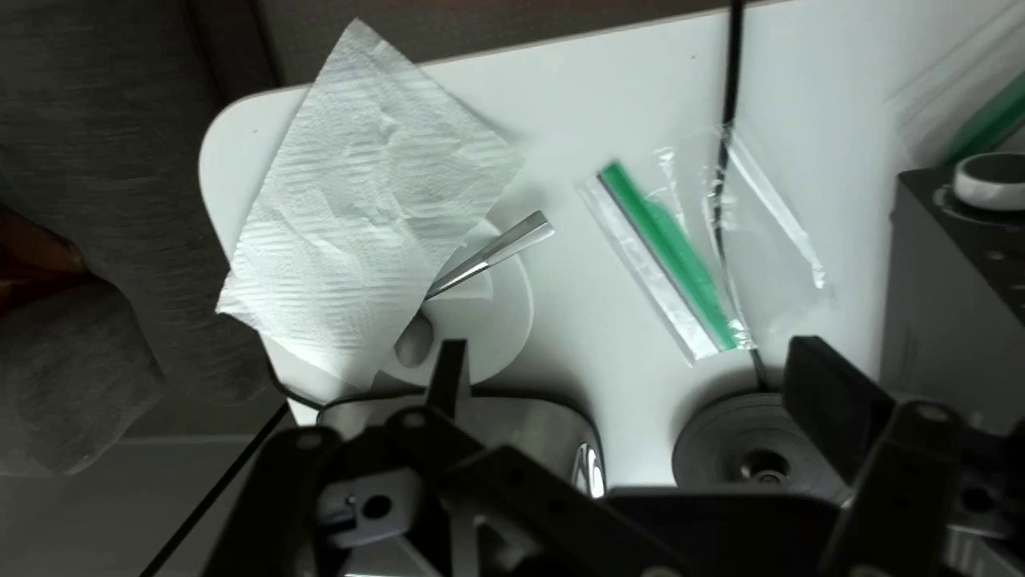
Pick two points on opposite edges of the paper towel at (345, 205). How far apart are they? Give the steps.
Real size ≈ 15.6 cm
Edge pixels: (275, 156), (438, 270)
Size in the image = √((438 − 275)² + (270 − 156)²) = 199 px
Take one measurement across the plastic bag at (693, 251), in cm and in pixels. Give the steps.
Real size ≈ 11.1 cm
Edge pixels: (641, 285), (779, 195)
Size in the image = √((779 − 641)² + (285 − 195)²) = 165 px
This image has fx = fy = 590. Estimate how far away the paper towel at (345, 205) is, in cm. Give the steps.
Depth = focal length × real size / size in the image = 590 × 15.6 / 199 = 46.3 cm
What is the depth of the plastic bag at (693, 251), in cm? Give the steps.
Depth = focal length × real size / size in the image = 590 × 11.1 / 165 = 39.7 cm
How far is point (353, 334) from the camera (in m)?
0.489
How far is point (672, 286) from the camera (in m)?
0.436
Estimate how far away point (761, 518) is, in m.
0.090
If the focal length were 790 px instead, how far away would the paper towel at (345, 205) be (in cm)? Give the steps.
Depth = focal length × real size / size in the image = 790 × 15.6 / 199 = 61.9 cm
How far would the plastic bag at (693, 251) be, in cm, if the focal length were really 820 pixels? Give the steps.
Depth = focal length × real size / size in the image = 820 × 11.1 / 165 = 55.2 cm
